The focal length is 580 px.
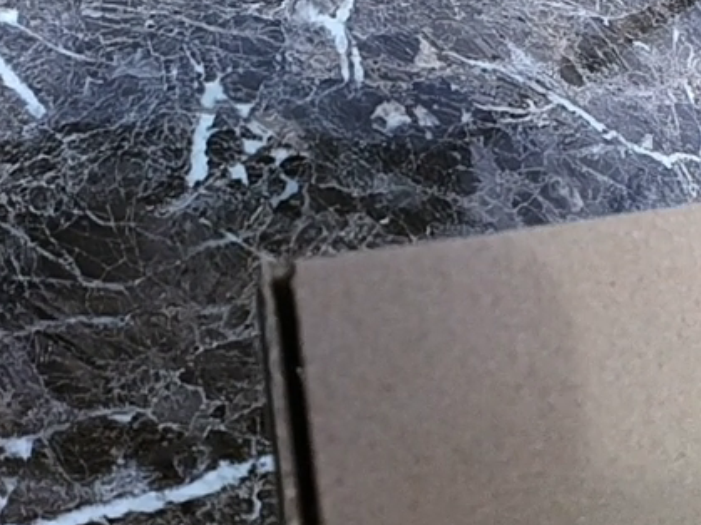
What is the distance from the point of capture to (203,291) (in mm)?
169

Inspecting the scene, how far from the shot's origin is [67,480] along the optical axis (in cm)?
14.3

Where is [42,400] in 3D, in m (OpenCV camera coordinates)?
(-0.087, 0.041, 0.144)

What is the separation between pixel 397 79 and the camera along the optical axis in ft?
0.702

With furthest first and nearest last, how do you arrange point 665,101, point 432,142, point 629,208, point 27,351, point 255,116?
point 665,101, point 629,208, point 432,142, point 255,116, point 27,351

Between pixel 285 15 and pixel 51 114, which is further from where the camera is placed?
pixel 285 15

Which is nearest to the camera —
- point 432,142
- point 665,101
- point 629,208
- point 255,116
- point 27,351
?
point 27,351

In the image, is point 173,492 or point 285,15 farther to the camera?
point 285,15

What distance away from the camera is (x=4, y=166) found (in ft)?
0.496

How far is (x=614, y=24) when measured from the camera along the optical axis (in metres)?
0.285

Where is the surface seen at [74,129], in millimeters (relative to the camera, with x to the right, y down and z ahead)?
(-87, -41, 162)

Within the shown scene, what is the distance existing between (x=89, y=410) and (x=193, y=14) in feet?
0.451

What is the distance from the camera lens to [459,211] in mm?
212

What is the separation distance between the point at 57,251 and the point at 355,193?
0.100 metres

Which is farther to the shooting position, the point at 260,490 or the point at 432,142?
the point at 432,142

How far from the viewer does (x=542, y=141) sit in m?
0.238

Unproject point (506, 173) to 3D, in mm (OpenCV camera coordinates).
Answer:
(63, -36, 226)

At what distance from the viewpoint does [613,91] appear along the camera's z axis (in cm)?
26.9

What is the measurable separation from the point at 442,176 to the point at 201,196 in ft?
0.296

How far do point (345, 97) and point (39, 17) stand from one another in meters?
0.114

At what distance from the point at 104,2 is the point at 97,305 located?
0.346ft

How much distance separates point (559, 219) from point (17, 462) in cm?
21.9

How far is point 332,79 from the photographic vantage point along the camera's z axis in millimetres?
202
